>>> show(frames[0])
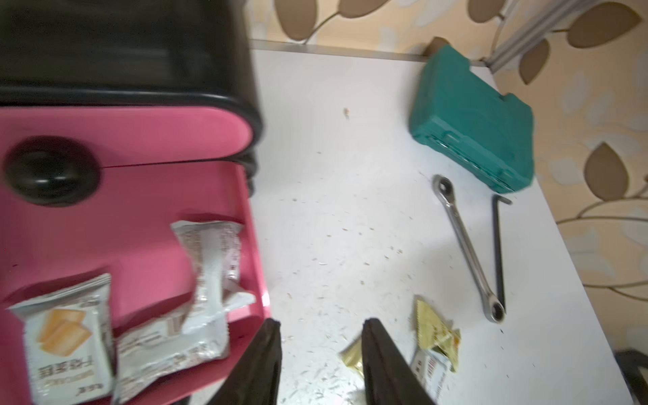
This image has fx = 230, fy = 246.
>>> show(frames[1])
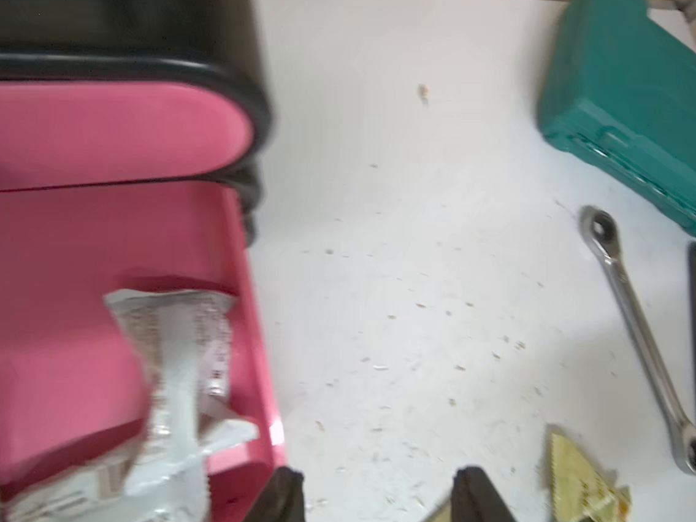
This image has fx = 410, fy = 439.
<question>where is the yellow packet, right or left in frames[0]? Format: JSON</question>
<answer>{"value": "right"}</answer>
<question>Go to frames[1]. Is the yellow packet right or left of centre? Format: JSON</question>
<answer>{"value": "right"}</answer>
